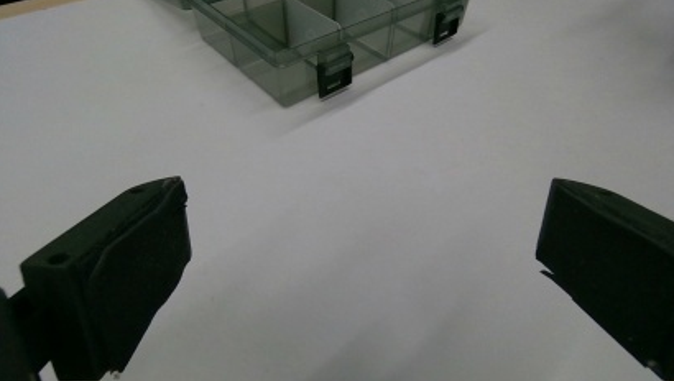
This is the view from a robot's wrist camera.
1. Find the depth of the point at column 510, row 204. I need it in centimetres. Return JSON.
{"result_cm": 18.7}
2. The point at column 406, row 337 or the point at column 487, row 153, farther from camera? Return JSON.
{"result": "point at column 487, row 153"}
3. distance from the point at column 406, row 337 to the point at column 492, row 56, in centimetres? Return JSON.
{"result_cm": 23.8}
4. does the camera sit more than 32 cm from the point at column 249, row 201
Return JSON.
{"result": false}
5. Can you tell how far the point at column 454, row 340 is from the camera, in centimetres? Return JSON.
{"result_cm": 14.2}
